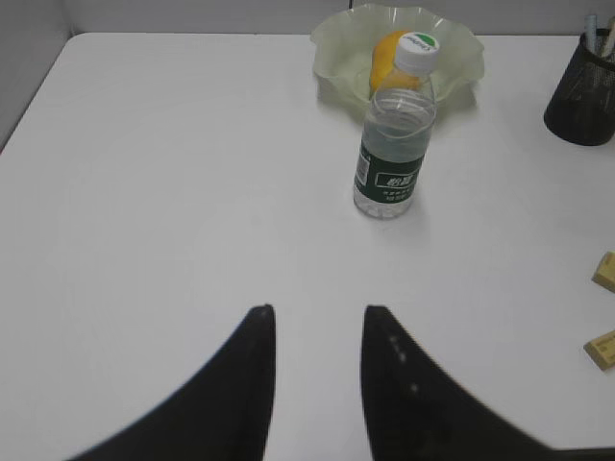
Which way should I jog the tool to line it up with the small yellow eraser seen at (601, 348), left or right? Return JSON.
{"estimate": "right"}
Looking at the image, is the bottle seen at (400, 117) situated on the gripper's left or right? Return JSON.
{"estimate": "right"}
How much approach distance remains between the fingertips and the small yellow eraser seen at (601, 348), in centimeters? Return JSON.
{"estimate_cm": 20.4}
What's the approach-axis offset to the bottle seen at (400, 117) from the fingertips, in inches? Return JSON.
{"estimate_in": 10.8}
